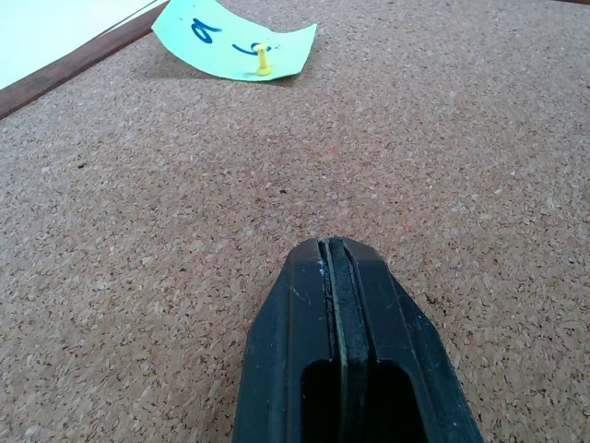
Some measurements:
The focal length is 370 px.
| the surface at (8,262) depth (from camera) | 111 mm. |
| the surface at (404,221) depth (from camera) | 117 mm. |
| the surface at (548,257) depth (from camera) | 107 mm. |
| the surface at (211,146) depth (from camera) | 144 mm. |
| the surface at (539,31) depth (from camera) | 202 mm. |
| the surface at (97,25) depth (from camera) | 217 mm. |
